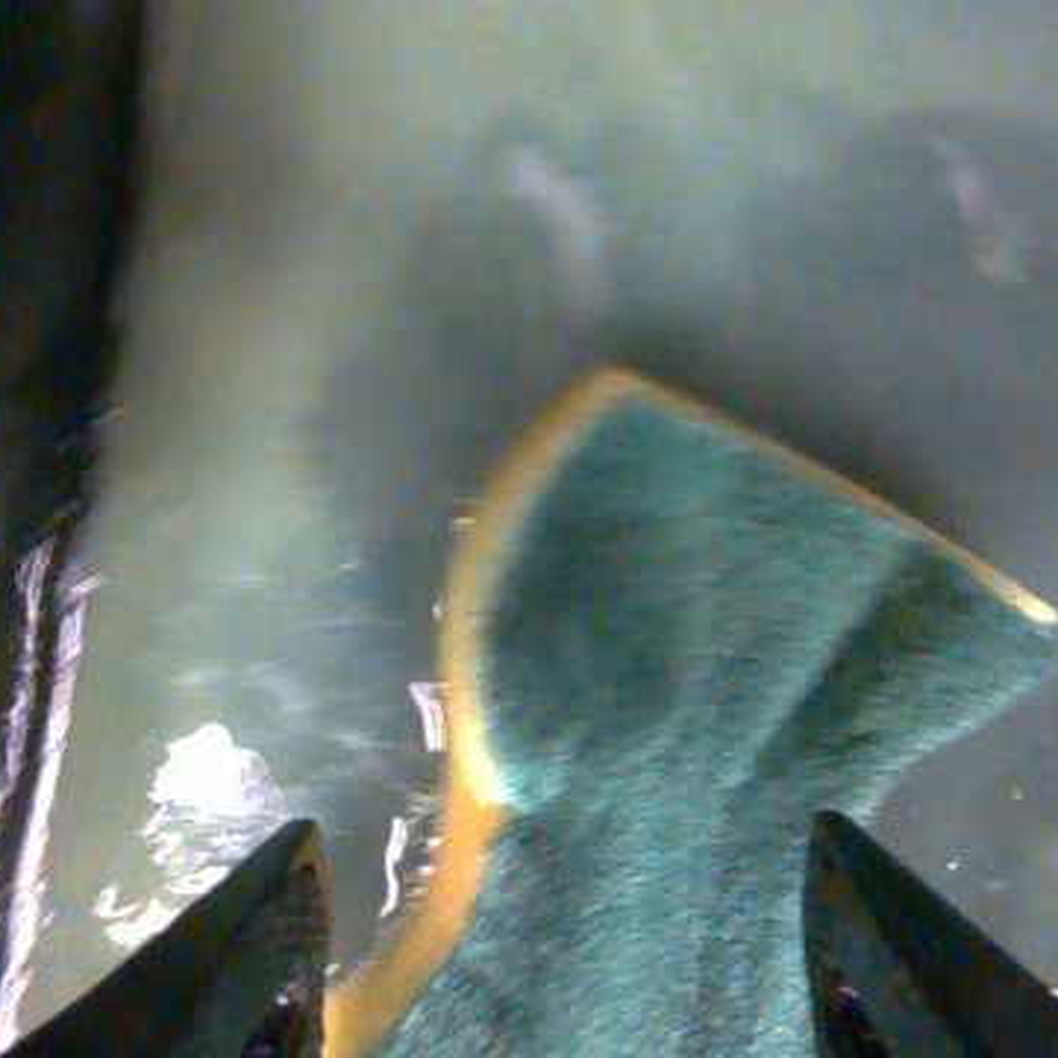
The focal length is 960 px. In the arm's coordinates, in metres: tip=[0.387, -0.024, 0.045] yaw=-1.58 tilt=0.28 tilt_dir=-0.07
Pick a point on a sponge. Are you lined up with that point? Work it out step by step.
Sponge: at (718, 706)
Going straight down, the gripper lands at: (560, 705)
Offset right in the picture ~ 0.024 m
Offset up in the picture ~ -0.001 m
Picture right, in the arm's axes = (cos(yaw), sin(yaw)) = (cos(-1.58), sin(-1.58)) = (-0.009, -1.000)
Picture up, in the arm's axes = (-sin(yaw), cos(yaw)) = (1.000, -0.009)
Move = offset right * picture right + offset up * picture up = 0.024 * (-0.009, -1.000) + (-0.001) * (1.000, -0.009) = (-0.001, -0.024) m
New position = tip + move = (0.387, -0.024) + (-0.001, -0.024) = (0.386, -0.048) m
Distance to move = sqrt((-0.001)**2 + (-0.024)**2) = 0.024 m
Lined up (within 0.02 m)? 0.024 >= 0.02, so no
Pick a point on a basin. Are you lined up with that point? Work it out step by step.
Basin: at (806, 239)
Going straight down, the gripper lands at: (560, 705)
Offset right in the picture ~ 0.034 m
Offset up in the picture ~ 0.067 m
Picture right, in the arm's axes = (cos(yaw), sin(yaw)) = (cos(-1.58), sin(-1.58)) = (-0.009, -1.000)
Picture up, in the arm's axes = (-sin(yaw), cos(yaw)) = (1.000, -0.009)
Move = offset right * picture right + offset up * picture up = 0.034 * (-0.009, -1.000) + 0.067 * (1.000, -0.009) = (0.067, -0.035) m
New position = tip + move = (0.387, -0.024) + (0.067, -0.035) = (0.454, -0.059) m
Distance to move = sqrt(0.067**2 + (-0.035)**2) = 0.076 m
Lined up (within 0.02 m)? 0.076 >= 0.02, so no
